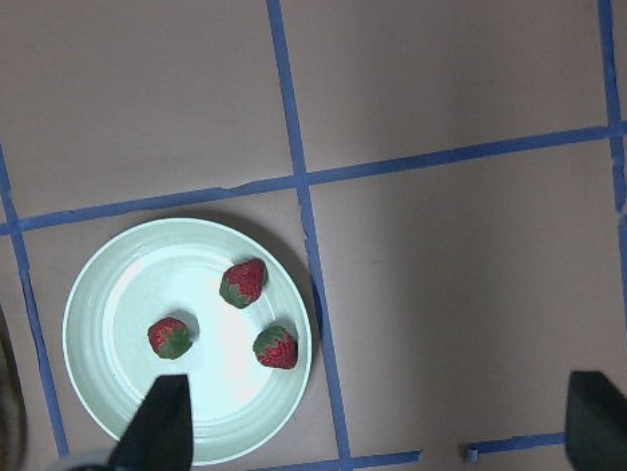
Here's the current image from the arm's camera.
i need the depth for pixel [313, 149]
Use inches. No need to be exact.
About 19 inches.

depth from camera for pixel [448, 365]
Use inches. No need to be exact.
About 19 inches.

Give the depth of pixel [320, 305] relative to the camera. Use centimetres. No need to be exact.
About 50 centimetres.

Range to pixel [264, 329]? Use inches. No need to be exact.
About 20 inches.

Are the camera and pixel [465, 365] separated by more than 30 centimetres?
Yes.

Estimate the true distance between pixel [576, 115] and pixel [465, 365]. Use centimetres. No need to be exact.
About 21 centimetres.

